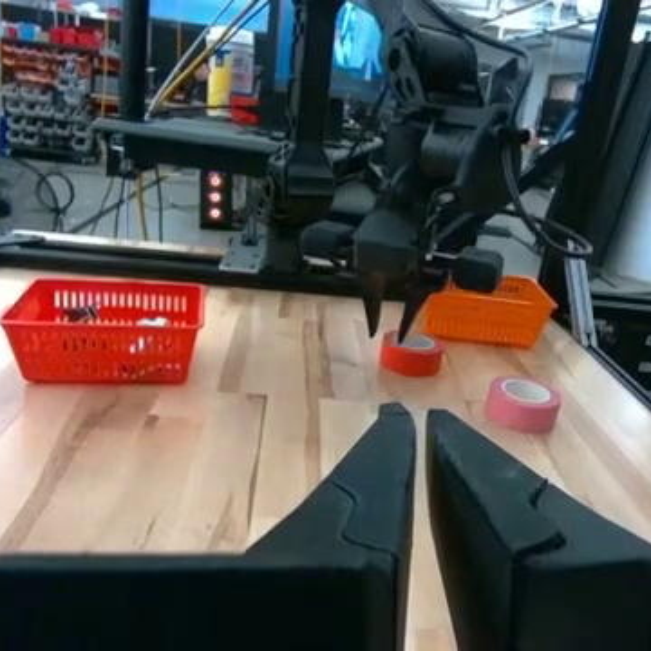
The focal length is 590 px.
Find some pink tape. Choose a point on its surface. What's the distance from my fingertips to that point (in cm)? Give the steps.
Where the fingertips would meet: at (421, 433), depth: about 11.0 cm
Pink tape: at (521, 405), depth: about 51.2 cm
Ahead = object depth - fingertip depth = 51.2 - 11.0 = 40.2 cm
Right of the fingertips: about 12.5 cm
Down from the fingertips: about 4.7 cm
Distance = sqrt(ahead^2 + right^2 + down^2) = sqrt(40.2^2 + 12.5^2 + 4.7^2) = 42.4 cm
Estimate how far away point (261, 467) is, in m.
0.425
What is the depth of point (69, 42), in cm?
295.3
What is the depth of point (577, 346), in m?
0.709
